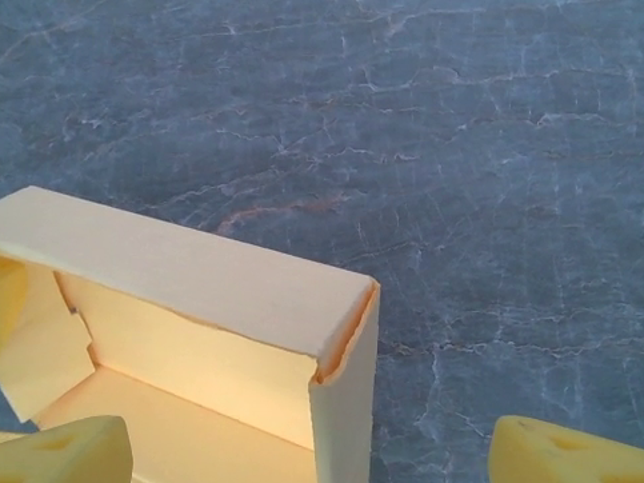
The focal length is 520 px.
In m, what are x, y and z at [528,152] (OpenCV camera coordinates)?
(0.129, -0.056, 0.329)

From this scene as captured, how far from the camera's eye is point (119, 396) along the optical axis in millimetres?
231

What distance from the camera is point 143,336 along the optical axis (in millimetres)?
218

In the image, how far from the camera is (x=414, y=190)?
33.2 cm

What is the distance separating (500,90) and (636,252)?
0.455ft

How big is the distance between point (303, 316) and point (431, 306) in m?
0.175

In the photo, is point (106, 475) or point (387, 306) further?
point (387, 306)

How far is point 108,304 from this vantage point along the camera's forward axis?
0.702 feet

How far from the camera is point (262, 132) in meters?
0.380

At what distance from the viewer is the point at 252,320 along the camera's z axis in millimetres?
131

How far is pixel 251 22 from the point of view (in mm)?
440

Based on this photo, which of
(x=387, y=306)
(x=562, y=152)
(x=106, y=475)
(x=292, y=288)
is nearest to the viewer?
(x=106, y=475)

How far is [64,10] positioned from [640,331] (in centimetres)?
55.3

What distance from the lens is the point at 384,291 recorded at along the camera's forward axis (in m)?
0.304

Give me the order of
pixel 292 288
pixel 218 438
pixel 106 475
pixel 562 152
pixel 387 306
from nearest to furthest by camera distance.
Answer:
pixel 106 475
pixel 292 288
pixel 218 438
pixel 387 306
pixel 562 152

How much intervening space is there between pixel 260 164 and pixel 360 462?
23.4 centimetres

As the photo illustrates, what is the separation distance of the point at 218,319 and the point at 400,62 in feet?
1.010

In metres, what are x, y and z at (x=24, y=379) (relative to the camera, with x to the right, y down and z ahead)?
(-0.123, 0.057, 0.211)

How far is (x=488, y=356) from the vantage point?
0.276 meters

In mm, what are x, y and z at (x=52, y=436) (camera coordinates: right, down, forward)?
(-42, 31, 80)

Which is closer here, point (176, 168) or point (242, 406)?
point (242, 406)

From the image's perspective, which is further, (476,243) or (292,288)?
(476,243)

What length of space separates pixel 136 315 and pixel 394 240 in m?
0.163
